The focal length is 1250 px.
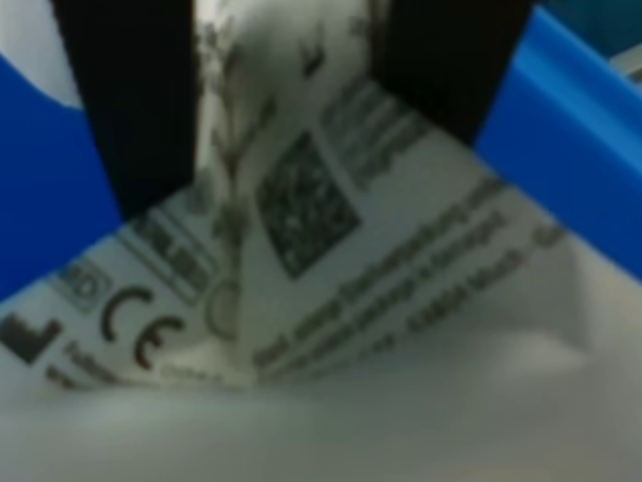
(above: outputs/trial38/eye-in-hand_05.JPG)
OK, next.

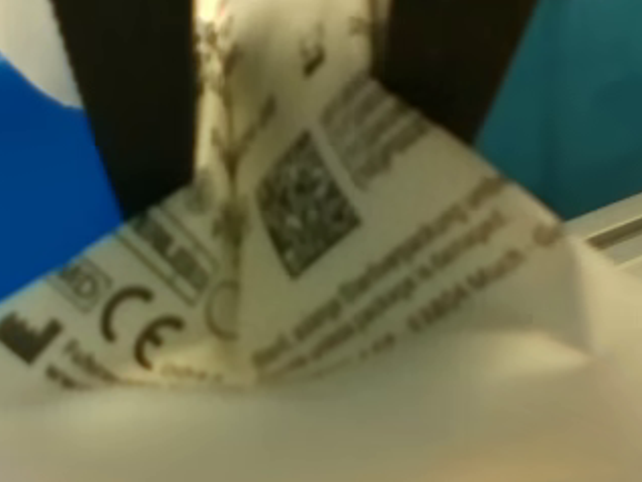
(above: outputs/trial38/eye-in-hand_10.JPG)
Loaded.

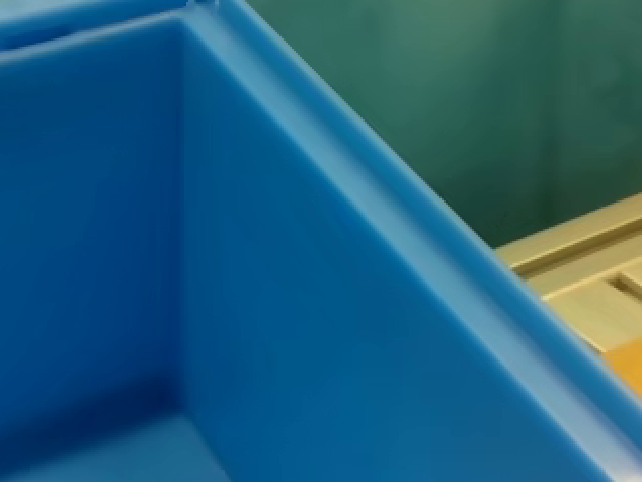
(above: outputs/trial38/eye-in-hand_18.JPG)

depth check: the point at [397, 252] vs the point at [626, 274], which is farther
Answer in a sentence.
The point at [626, 274] sits farther back.
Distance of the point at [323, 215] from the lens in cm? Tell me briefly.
Somewhere near 24.0 cm.
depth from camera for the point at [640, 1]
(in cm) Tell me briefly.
Maybe 56.9 cm.
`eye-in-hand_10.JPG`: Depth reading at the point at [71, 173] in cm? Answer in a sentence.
It's 27.2 cm away.
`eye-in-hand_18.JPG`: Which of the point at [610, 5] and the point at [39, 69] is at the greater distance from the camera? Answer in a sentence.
The farther one is the point at [610, 5].
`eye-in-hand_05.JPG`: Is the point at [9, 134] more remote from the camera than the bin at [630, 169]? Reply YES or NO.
YES.
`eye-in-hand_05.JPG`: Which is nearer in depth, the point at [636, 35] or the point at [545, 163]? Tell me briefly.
Closer: the point at [545, 163]
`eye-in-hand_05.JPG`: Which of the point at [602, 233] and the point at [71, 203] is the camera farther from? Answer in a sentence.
The more distant is the point at [71, 203].
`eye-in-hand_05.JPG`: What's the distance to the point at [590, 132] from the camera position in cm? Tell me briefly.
Around 25.1 cm.
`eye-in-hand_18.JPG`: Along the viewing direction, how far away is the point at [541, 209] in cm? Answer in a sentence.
The point at [541, 209] sits about 61.3 cm away.
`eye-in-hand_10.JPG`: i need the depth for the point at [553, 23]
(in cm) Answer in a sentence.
It's about 53.1 cm away.
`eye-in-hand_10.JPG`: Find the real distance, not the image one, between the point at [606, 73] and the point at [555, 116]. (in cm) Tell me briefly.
Roughly 2.9 cm.
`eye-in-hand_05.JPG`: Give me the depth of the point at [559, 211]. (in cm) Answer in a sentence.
The point at [559, 211] sits about 26.9 cm away.
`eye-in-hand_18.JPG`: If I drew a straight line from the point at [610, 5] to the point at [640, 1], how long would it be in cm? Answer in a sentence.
My estimate is 1.7 cm.
